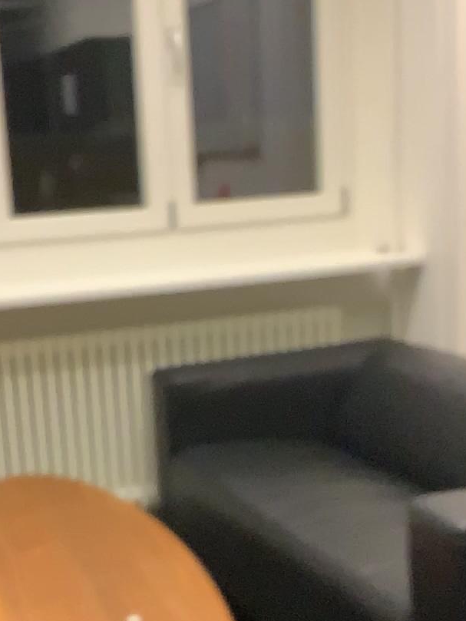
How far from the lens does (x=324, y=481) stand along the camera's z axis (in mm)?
3314

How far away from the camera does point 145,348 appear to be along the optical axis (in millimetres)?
4052

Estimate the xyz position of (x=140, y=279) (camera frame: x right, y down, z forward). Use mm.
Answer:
(-301, -97, 4025)

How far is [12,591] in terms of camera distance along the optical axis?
2.64 meters

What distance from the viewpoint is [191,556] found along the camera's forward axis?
3.48m

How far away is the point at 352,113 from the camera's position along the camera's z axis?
14.2 feet

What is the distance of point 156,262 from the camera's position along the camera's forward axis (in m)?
4.14

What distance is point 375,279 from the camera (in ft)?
14.0

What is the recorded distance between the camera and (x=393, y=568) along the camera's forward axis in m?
2.59

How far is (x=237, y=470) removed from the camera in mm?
3551

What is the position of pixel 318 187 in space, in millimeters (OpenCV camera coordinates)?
(293, -421, 4389)
